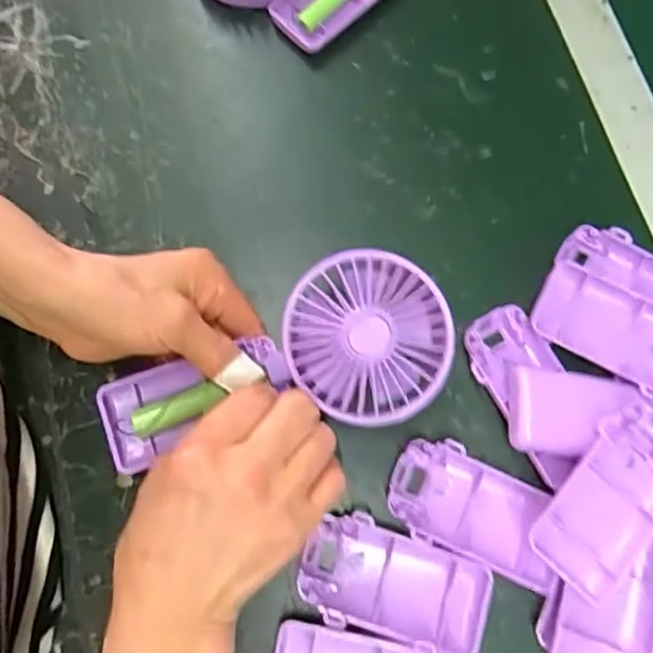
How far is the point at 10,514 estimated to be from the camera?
1.031 feet

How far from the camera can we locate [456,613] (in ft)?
1.09

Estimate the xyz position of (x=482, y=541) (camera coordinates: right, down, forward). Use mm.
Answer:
(82, 110, 341)

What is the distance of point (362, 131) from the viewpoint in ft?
1.24

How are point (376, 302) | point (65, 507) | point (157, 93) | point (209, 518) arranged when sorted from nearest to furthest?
point (209, 518) → point (376, 302) → point (65, 507) → point (157, 93)

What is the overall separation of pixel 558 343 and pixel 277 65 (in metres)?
0.25

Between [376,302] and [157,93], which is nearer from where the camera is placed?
[376,302]

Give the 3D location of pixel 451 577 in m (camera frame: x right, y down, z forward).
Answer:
(0.064, 0.125, 0.334)

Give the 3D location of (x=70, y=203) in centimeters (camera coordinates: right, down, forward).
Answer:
(-15.9, -7.8, 37.1)

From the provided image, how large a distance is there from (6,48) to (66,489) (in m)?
0.29

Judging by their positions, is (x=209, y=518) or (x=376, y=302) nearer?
(x=209, y=518)

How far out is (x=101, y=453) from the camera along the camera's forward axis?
35.0 cm

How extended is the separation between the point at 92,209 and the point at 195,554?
0.724ft

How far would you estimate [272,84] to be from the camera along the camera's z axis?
383mm

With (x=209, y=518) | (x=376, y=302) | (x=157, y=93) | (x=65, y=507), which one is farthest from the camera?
(x=157, y=93)

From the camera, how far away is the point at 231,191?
0.38m

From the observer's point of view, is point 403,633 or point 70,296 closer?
point 70,296

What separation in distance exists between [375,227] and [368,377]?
10.4cm

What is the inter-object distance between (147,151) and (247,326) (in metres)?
0.14

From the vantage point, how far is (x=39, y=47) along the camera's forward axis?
391 millimetres

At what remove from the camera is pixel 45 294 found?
0.29m

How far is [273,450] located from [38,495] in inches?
6.03

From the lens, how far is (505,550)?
0.34 metres
